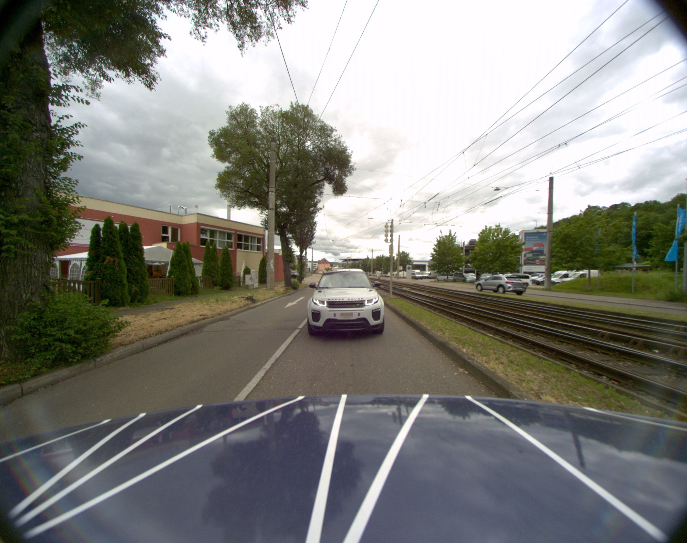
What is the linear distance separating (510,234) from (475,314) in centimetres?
2835

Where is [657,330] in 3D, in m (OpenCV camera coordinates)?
(9.80, 1.76, 7.56)

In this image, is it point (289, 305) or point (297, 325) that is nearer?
point (297, 325)

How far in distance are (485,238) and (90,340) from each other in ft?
123

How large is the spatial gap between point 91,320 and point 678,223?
1298 inches

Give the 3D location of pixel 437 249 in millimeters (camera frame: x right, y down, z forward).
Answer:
(17197, -4642, 44683)

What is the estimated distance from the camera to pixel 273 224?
17284 millimetres

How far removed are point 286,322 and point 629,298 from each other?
80.9ft

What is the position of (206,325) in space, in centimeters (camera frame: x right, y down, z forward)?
(-434, 162, 756)

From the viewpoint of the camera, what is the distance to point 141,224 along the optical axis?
21.3m

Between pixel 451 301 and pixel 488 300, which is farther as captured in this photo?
pixel 488 300

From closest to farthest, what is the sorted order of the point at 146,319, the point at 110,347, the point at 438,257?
the point at 110,347 → the point at 146,319 → the point at 438,257

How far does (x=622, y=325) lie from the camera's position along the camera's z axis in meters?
8.42

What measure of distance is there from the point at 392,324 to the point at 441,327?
1.56m

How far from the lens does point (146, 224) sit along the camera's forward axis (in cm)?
2166

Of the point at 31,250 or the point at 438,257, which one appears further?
the point at 438,257

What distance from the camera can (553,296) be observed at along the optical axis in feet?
65.9

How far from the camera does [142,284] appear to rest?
10361 millimetres

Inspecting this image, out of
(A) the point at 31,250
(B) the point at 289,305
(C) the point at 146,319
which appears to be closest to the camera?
(A) the point at 31,250

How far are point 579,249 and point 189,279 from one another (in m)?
30.7

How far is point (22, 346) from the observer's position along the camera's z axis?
3550mm

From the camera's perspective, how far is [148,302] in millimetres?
10630

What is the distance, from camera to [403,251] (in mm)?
68167
